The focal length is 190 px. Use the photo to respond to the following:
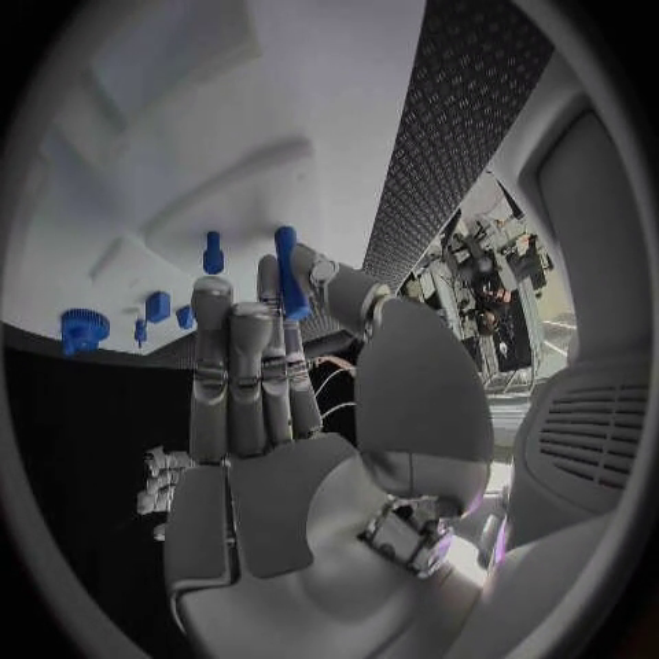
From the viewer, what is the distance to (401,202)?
14.1cm

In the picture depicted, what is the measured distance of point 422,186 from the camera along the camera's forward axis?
125 mm

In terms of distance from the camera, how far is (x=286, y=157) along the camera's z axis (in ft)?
0.25

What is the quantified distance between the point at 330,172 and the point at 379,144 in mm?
32

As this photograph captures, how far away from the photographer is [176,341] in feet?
0.81

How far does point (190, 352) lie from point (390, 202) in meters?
0.42

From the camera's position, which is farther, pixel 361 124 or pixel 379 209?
pixel 379 209

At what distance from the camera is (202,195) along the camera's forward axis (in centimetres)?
7.5

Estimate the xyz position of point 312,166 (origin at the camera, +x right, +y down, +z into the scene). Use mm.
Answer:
(-7, -72, 86)

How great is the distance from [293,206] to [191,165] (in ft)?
0.21

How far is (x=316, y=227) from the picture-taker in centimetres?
13.5

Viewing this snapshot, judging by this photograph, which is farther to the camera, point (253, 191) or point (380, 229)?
point (380, 229)

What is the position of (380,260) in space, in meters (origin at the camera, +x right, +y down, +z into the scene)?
(0.076, -0.075, 0.237)

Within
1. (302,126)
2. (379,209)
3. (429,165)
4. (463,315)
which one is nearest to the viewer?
(302,126)

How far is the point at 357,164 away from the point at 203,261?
0.338 feet

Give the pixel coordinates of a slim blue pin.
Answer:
[286,272]

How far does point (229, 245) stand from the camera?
0.373 ft

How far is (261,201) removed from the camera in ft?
0.31
